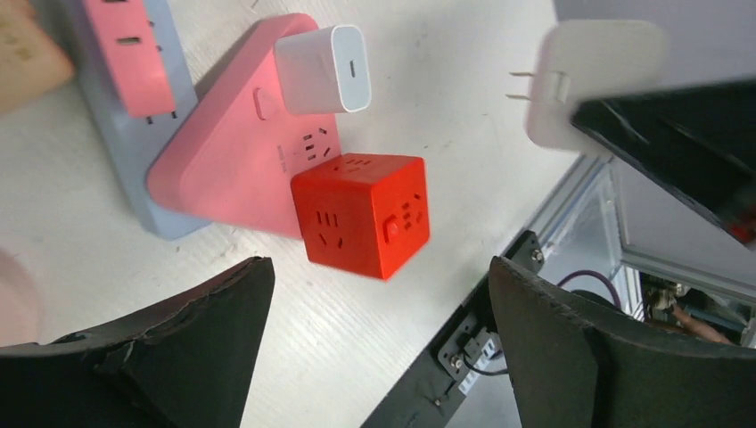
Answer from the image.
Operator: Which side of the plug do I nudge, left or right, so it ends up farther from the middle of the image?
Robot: left
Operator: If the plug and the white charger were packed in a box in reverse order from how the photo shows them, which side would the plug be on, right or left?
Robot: left
